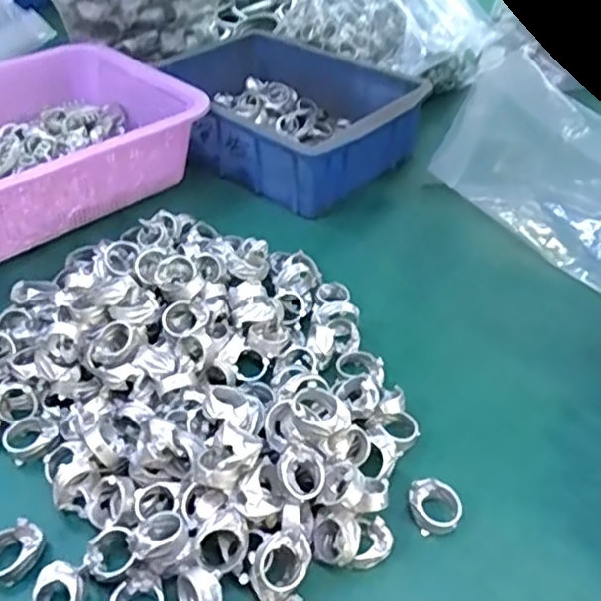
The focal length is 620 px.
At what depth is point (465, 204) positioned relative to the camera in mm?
567

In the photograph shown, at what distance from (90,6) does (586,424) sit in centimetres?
61.9

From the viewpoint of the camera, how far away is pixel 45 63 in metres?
0.621

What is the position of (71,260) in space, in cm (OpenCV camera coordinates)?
(-17.7, -3.1, 48.4)

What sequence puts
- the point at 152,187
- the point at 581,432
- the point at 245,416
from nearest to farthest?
the point at 245,416
the point at 581,432
the point at 152,187

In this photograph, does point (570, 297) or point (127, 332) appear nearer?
point (127, 332)

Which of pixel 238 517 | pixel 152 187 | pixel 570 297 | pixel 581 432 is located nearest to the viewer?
pixel 238 517

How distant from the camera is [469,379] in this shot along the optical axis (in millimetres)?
413

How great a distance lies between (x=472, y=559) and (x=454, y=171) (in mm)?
359

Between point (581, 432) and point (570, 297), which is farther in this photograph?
point (570, 297)

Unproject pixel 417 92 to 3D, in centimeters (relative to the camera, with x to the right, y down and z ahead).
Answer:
(10.6, -18.9, 56.9)

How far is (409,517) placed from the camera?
0.332m

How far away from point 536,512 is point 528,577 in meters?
0.038

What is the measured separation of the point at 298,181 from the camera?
0.527 m

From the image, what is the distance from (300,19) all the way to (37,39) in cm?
28.9

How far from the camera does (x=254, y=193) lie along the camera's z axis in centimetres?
58.3

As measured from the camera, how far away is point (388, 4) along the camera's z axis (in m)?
0.695

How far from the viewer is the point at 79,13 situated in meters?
0.664

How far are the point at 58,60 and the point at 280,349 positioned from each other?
0.418 meters

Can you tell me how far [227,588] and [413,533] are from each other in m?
0.100

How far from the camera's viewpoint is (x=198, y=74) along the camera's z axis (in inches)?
26.66

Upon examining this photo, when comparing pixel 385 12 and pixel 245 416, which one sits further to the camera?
pixel 385 12

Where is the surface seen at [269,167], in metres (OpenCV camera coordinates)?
(-0.027, -0.116, 0.542)
